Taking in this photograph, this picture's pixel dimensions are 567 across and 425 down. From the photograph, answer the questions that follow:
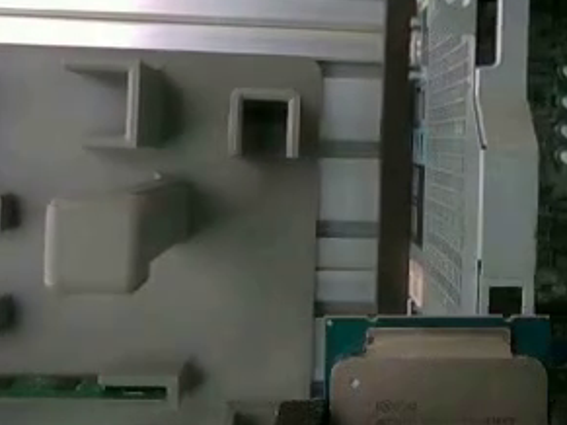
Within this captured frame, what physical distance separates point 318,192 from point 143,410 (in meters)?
0.133

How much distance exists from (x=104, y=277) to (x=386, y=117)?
171 mm

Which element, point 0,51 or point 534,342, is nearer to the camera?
point 534,342

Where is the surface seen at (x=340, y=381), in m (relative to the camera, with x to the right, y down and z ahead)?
(0.011, 0.032, 0.153)

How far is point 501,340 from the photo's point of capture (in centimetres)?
15.7

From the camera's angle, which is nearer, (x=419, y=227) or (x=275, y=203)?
(x=419, y=227)

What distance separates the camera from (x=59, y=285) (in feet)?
0.810

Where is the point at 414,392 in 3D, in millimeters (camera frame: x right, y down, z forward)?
(25, 35, 152)

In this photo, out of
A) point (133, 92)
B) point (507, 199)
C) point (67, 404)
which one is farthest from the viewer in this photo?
point (67, 404)

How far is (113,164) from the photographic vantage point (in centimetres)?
38.3

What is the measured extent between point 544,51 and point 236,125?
0.152m

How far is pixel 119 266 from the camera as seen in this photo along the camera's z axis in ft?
0.802

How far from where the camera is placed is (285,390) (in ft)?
1.280

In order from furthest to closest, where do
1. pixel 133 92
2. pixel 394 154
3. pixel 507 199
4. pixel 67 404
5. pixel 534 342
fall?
pixel 67 404 > pixel 394 154 > pixel 133 92 > pixel 507 199 > pixel 534 342

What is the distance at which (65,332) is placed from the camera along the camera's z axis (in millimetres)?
391

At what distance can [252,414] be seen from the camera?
38.8 cm

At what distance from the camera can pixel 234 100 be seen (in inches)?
13.36

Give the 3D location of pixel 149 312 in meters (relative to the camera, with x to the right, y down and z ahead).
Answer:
(-0.063, 0.047, 0.389)

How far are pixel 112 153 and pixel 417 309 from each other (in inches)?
6.38

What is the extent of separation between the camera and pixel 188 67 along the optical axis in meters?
0.378

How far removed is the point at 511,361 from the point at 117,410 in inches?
10.97

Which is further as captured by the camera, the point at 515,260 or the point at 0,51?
the point at 0,51

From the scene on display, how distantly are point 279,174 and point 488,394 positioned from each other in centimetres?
24.0
